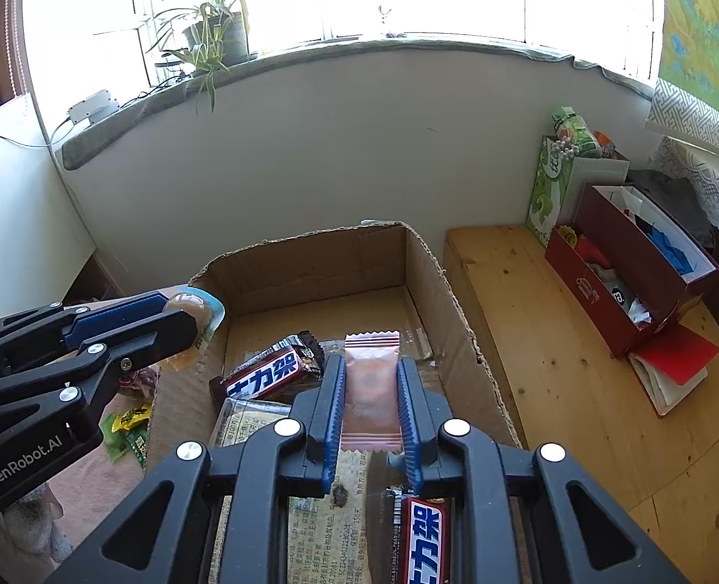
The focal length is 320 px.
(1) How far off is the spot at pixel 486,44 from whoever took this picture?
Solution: 42.6 centimetres
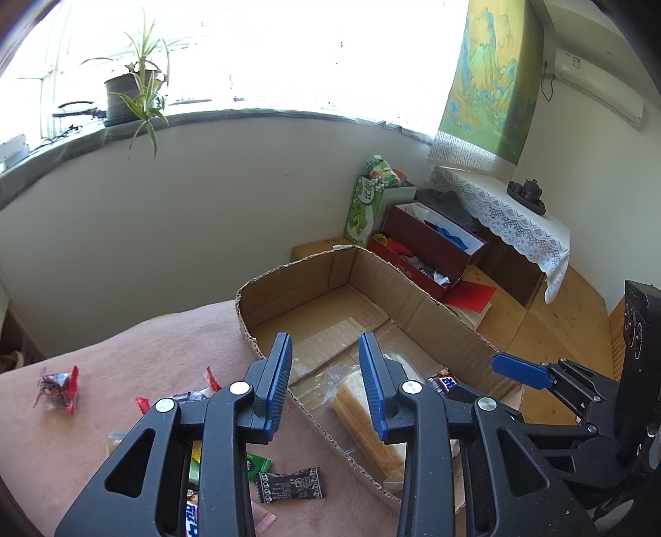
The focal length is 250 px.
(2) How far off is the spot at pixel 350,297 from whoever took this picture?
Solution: 32.1 centimetres
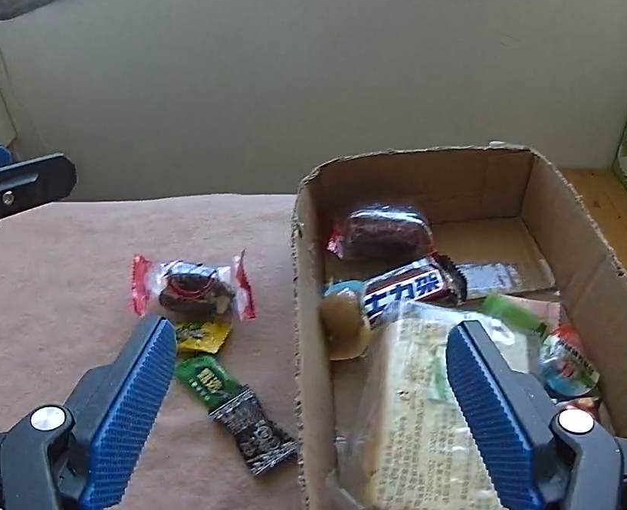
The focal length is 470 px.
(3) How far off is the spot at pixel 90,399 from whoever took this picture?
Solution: 8.3 centimetres
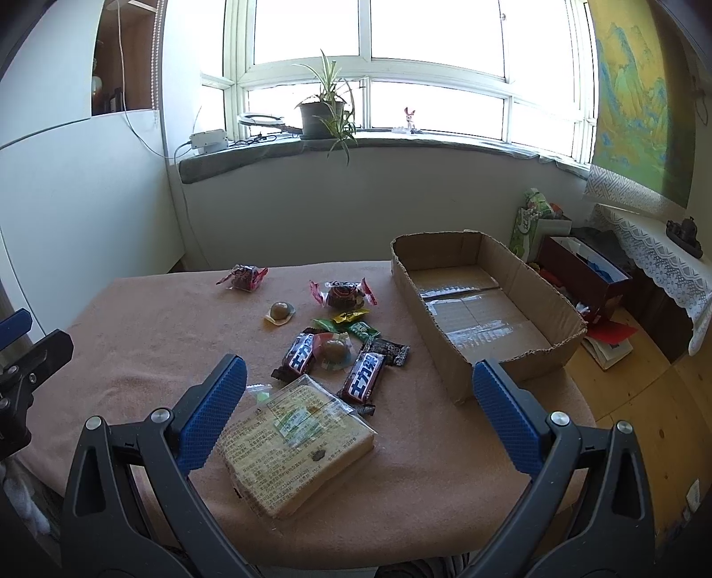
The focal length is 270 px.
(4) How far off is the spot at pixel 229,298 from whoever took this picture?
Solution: 39.0 centimetres
